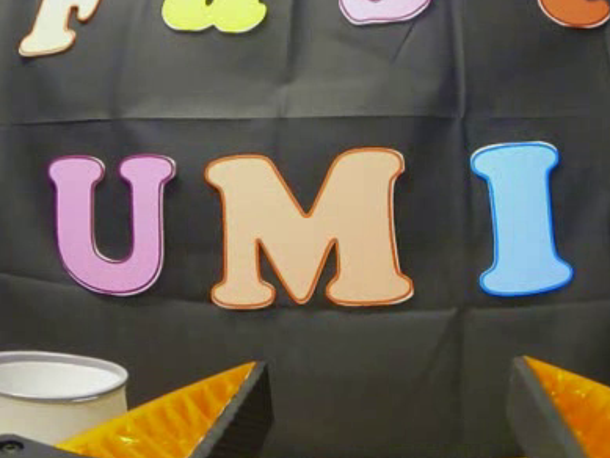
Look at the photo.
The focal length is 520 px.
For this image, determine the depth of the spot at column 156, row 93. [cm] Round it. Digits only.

97

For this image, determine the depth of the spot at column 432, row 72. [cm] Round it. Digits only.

88

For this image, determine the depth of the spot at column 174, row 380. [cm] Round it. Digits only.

92

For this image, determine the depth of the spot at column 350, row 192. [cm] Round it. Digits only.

90

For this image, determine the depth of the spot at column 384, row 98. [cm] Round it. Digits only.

90

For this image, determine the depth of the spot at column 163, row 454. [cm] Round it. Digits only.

10

